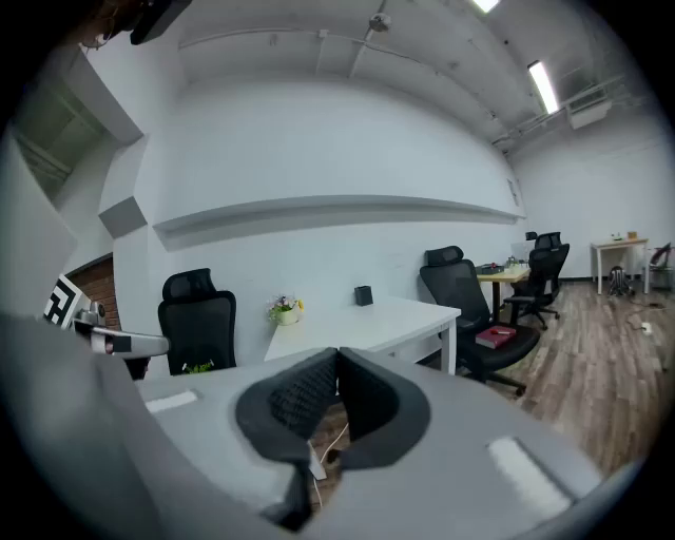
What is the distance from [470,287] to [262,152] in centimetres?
180.7

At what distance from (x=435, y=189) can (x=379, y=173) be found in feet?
1.94

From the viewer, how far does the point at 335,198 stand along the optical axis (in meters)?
0.99

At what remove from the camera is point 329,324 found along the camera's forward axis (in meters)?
0.76

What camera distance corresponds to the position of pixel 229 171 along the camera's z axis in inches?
29.67

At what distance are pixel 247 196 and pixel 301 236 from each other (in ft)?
1.34

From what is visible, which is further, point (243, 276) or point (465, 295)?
point (465, 295)

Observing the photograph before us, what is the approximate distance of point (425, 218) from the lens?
134.6 cm

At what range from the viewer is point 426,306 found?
0.75m

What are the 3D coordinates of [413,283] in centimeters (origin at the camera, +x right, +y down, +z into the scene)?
(63.1, 12.3, 126.0)

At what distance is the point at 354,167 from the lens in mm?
988

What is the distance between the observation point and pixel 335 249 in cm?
108.1

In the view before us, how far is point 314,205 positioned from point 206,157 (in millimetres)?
795

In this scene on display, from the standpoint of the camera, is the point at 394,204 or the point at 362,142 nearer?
the point at 362,142

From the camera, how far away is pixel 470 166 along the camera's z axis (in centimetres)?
151.7

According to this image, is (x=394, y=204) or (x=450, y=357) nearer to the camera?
(x=450, y=357)

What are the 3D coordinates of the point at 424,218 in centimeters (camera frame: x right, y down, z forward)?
(79.7, -46.2, 134.1)
